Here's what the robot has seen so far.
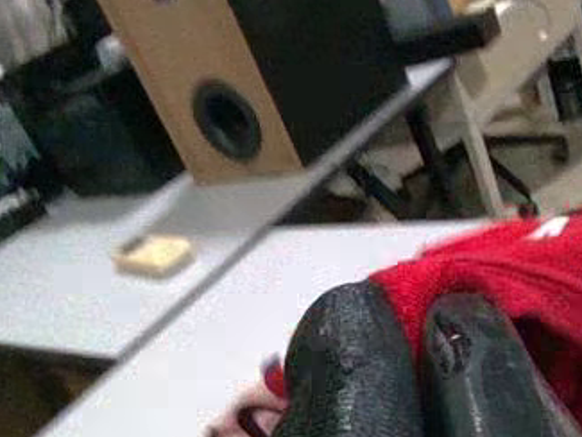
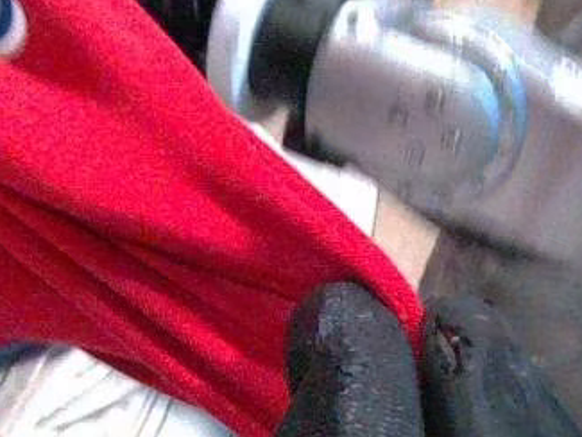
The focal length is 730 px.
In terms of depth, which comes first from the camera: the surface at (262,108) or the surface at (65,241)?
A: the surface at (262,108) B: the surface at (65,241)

B: the surface at (65,241)

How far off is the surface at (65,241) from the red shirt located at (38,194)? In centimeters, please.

0.8cm.

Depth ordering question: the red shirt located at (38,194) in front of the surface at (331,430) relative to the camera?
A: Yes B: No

B: No

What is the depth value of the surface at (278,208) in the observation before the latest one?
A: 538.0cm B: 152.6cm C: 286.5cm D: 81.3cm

D: 81.3cm

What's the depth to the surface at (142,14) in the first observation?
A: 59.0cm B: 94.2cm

B: 94.2cm

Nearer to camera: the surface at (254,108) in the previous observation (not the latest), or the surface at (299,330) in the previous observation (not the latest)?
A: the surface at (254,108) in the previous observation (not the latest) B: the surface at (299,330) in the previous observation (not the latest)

B: the surface at (299,330) in the previous observation (not the latest)

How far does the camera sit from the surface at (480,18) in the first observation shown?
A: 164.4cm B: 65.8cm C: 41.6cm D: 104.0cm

D: 104.0cm

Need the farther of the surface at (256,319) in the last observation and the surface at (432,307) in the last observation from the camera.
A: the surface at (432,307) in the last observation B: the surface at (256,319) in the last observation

B: the surface at (256,319) in the last observation

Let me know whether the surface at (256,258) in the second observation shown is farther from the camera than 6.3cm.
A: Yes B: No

A: Yes

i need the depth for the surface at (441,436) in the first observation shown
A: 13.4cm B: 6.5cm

B: 6.5cm

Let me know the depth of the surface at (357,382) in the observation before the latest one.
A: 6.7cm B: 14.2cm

A: 6.7cm

